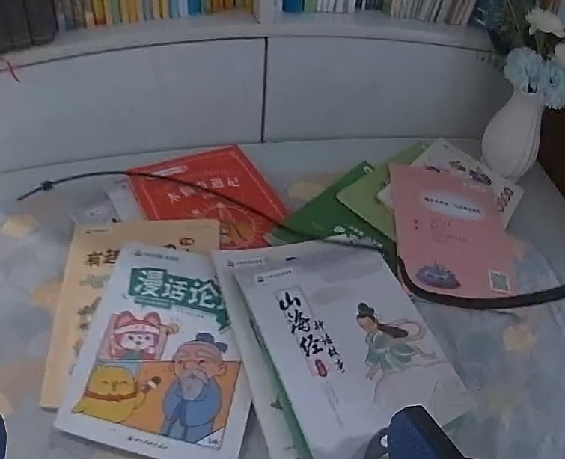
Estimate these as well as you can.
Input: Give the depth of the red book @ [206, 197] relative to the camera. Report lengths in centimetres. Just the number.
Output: 58.4
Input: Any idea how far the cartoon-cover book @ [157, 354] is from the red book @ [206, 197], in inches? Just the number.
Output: 8.8
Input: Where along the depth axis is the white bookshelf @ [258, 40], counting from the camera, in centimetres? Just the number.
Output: 57.7
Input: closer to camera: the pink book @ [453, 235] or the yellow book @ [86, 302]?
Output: yellow book
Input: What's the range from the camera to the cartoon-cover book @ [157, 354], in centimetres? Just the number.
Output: 43.9
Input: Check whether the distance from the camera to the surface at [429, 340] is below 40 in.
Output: Yes.
